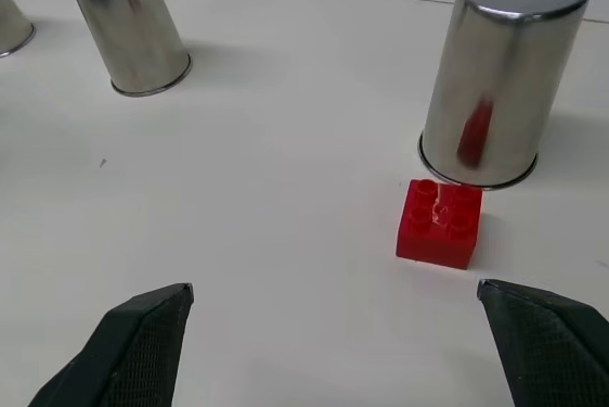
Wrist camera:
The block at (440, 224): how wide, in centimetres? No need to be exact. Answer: Looks like 3 centimetres.
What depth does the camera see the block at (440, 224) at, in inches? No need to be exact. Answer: About 7 inches from the camera.
